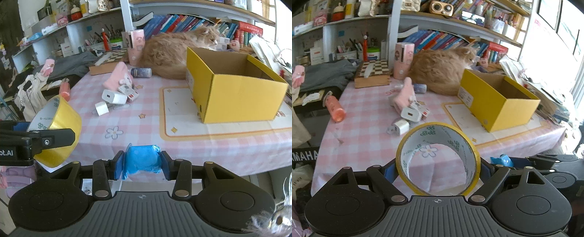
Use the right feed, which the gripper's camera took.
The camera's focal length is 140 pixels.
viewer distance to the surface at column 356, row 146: 0.262 m
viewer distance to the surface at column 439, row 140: 0.154 m
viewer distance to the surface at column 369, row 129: 0.309 m
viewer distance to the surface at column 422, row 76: 0.493 m
